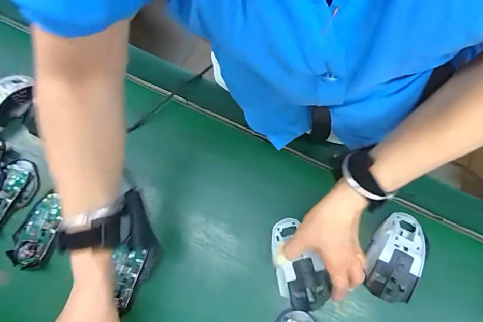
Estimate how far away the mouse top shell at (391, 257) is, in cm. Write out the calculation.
Endpoints: (394, 211), (394, 302)
Real size ≈ 12.0 cm
Size in pixels = 302 - 211 = 91 px
Focal length ≈ 350 px
Distance = focal length · real size / size in pixels = 350 · 12.0 / 91 = 46.2 cm
